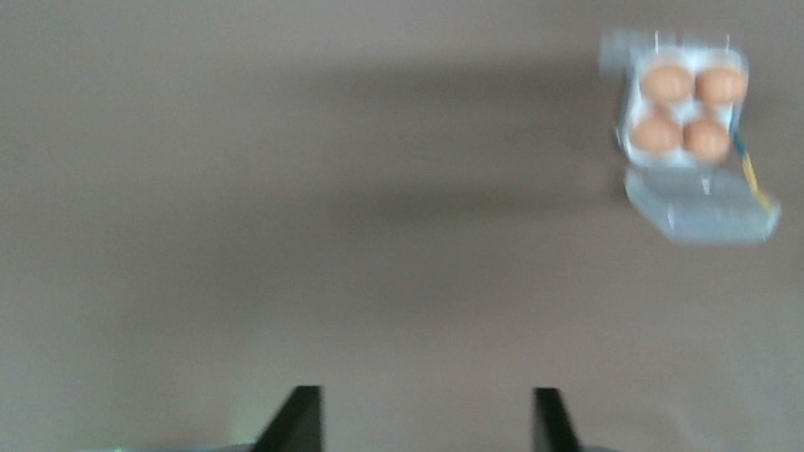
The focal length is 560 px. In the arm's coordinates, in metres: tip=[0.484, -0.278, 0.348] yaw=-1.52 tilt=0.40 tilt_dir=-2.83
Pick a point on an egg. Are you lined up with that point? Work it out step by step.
Egg: at (707, 140)
Going straight down, the gripper lands at: (403, 89)
Offset right in the image ≈ 0.257 m
Offset up in the image ≈ -0.043 m
Image right, in the arm's axes = (cos(yaw), sin(yaw)) = (cos(-1.52), sin(-1.52)) = (0.051, -0.999)
Image up, in the arm's axes = (-sin(yaw), cos(yaw)) = (0.999, 0.051)
Move = offset right × image right + offset up × image up = 0.257 × (0.051, -0.999) + (-0.043) × (0.999, 0.051) = (-0.030, -0.259) m
Goal = tip + move = (0.484, -0.278) + (-0.030, -0.259) = (0.454, -0.537) m
Distance to move = √((-0.030)² + (-0.259)²) = 0.261 m
Lined up (within 0.02 m)? 0.261 ≥ 0.02, so no
